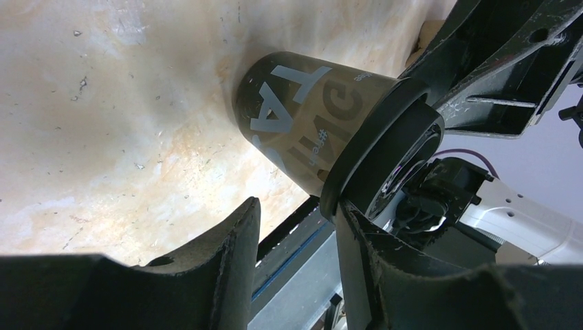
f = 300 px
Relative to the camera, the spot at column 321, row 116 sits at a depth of 142mm.
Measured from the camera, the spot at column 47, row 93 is 115mm away.
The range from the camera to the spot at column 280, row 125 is 158mm.
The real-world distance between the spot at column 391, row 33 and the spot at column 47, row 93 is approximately 299mm.
